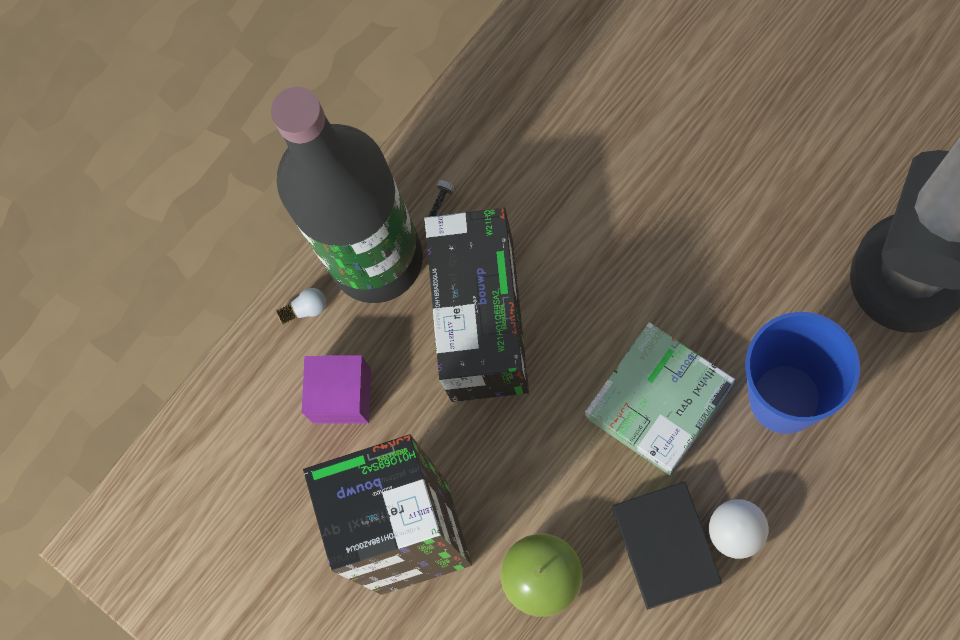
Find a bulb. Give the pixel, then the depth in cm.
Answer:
(303, 306), 115.1 cm

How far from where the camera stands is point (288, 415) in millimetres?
1150

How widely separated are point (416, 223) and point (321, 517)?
1.087 ft

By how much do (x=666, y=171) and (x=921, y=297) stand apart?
0.726ft

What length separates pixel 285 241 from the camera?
2064 millimetres

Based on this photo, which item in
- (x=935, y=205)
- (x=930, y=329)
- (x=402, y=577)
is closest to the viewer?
(x=935, y=205)

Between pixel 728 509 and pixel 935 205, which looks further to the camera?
pixel 728 509

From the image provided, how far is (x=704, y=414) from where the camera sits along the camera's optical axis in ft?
3.580

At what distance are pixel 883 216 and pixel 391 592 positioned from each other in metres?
0.478

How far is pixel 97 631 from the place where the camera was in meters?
1.948

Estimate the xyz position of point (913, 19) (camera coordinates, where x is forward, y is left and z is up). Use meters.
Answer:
(1.186, -0.350, 0.242)

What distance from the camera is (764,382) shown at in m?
1.117

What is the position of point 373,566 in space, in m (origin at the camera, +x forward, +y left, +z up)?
(0.953, 0.069, -0.160)

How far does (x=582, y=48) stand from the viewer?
1.206 metres

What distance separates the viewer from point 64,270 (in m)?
2.084

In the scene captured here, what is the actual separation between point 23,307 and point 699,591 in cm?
130.3

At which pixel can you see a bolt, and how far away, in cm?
[441, 196], 117.4 cm

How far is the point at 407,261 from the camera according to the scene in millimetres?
1122

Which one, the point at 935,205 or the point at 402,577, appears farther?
the point at 402,577
